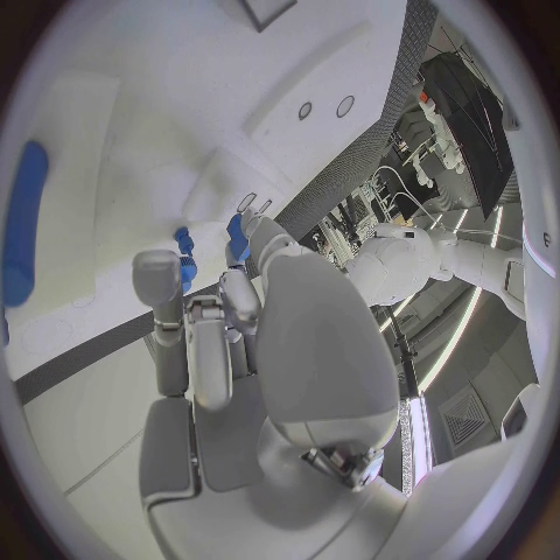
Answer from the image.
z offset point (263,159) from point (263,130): 0.03m
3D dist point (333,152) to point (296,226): 0.26m
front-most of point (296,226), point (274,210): point (274,210)
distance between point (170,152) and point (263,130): 0.06m
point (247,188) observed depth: 0.14m
